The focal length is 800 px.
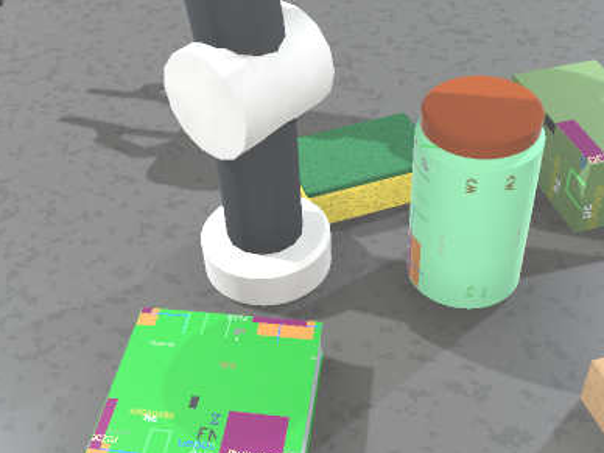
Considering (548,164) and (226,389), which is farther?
(548,164)

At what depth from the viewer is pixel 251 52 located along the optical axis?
463 mm

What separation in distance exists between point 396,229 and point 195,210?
0.539 feet

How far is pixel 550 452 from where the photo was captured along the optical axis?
18.86 inches

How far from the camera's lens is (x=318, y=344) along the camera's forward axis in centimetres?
50.6

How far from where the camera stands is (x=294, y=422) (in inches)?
18.26

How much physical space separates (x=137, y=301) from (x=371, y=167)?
8.12 inches

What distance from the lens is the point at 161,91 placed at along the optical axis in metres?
0.799

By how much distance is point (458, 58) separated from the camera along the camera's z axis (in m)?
0.816

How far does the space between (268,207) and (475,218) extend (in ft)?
0.442

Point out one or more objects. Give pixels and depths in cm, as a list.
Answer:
- book [195,430]: 46.2 cm
- box [601,148]: 58.7 cm
- jar [474,189]: 48.7 cm
- sponge [358,167]: 62.9 cm

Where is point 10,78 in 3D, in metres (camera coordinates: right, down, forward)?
(-0.308, -0.156, 0.833)

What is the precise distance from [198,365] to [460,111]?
22.4cm

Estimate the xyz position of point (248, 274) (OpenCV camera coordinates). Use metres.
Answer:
(-0.037, 0.033, 0.554)

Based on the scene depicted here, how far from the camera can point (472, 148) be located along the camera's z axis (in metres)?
0.472

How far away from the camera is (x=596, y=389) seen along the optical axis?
19.00 inches
